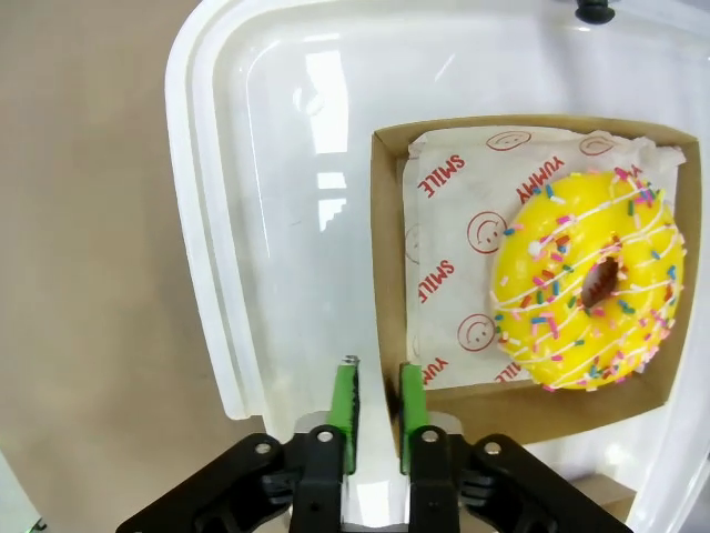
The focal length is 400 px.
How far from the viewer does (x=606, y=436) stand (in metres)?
0.193

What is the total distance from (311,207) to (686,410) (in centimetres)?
26.5

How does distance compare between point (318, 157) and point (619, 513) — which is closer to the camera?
point (318, 157)

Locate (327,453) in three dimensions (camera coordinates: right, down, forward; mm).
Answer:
(-7, 44, 93)

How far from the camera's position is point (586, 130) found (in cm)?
13.1

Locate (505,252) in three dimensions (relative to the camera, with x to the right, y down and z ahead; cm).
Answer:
(5.6, -0.9, 14.4)

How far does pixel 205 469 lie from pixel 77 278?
0.488 feet

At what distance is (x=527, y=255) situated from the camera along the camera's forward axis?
0.446ft

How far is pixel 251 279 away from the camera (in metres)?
0.159

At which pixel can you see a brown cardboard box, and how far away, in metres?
[499, 405], 0.174 metres

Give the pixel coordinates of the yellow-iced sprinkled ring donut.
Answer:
(589, 279)

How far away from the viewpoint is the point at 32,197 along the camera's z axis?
0.164 m

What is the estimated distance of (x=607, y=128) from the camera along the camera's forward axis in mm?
127

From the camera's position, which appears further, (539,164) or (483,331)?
(483,331)

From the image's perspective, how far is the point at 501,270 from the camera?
0.145 meters

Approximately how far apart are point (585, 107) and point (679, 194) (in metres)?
0.058

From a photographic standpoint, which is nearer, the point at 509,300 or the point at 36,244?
the point at 509,300

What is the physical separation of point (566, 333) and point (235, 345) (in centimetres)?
13.1

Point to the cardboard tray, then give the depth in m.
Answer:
[389, 255], 0.151 m

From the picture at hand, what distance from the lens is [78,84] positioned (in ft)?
0.488
